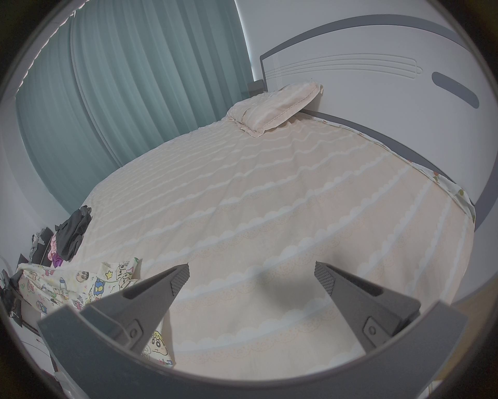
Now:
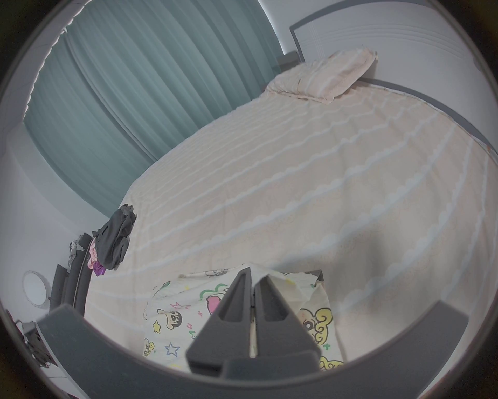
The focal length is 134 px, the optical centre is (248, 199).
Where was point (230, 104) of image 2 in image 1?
[197, 122]
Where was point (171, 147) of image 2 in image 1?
[136, 156]
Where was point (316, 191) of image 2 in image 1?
[193, 215]
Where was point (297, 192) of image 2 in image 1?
[183, 214]
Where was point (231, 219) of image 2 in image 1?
[143, 229]
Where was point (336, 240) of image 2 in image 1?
[186, 251]
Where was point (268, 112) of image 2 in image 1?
[212, 140]
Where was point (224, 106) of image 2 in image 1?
[191, 123]
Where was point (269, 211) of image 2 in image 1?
[163, 226]
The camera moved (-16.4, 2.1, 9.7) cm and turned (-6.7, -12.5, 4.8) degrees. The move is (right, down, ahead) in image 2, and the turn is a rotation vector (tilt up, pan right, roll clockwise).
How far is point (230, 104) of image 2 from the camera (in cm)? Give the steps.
In image 1: (197, 122)
Lens distortion: too large to triangulate
Estimated depth ~ 113.0 cm
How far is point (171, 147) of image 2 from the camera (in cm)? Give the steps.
In image 1: (136, 156)
Lens distortion: too large to triangulate
Estimated depth ~ 128.2 cm
